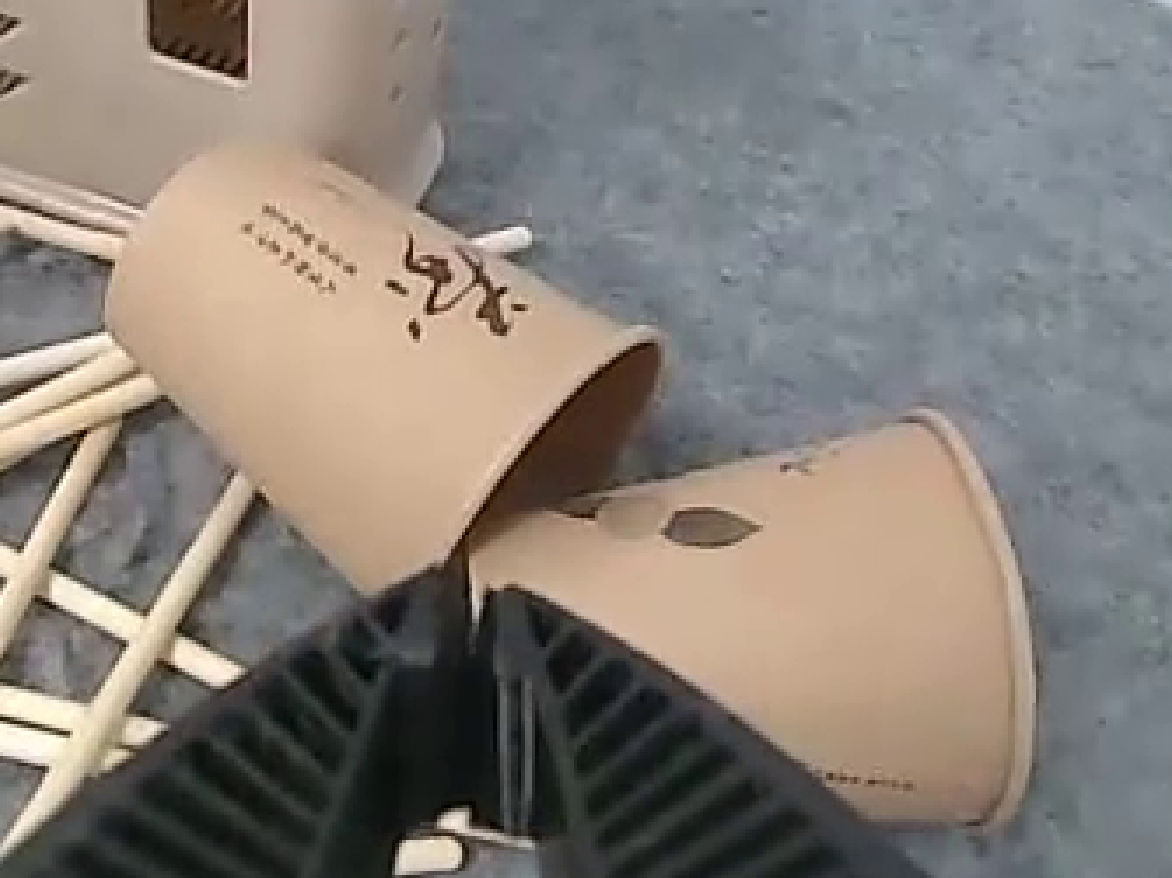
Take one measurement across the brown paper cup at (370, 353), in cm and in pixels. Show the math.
Actual size: about 5.8 cm
Endpoints: (287, 514), (438, 226)
Apparent size = sqrt((438 - 287)^2 + (514 - 226)^2) = 325 px
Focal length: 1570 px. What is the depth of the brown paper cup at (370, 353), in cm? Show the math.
Depth = focal length * actual size / apparent size = 1570 * 5.8 / 325 = 28.0 cm
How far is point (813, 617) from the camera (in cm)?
25.1
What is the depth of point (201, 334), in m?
0.286
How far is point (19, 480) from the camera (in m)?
0.307
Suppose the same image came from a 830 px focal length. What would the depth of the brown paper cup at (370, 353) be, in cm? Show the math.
Depth = focal length * actual size / apparent size = 830 * 5.8 / 325 = 14.8 cm
